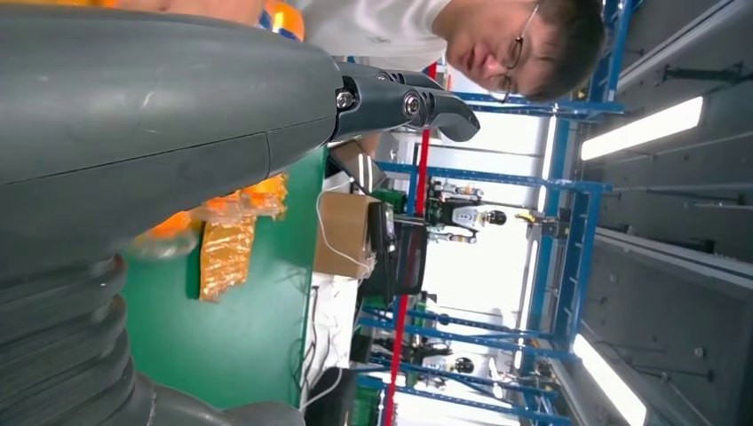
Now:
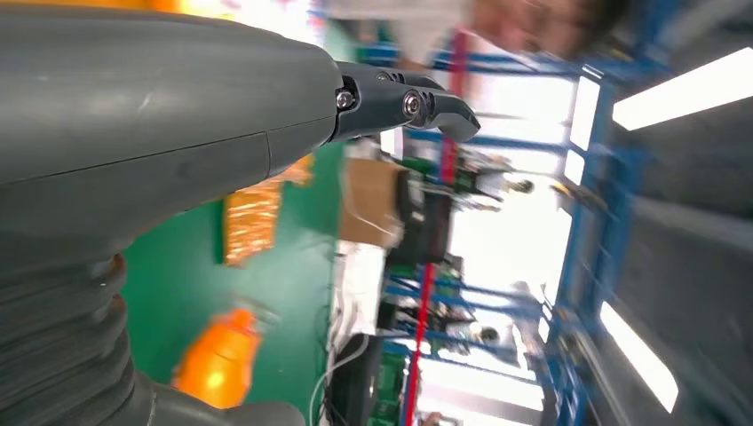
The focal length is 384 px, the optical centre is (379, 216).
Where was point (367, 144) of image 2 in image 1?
[342, 176]
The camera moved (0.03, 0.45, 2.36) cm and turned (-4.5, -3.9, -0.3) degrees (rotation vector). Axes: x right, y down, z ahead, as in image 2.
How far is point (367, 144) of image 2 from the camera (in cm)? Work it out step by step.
Match in image 1: (342, 176)
Lens distortion: small
With the camera's turn undone = (342, 176) rotated by (4.5, 3.9, 0.3) degrees = (368, 145)
Shift in x = 368 - 367 = 1 px, too small to triangulate
Depth by eye: about 101.5 cm
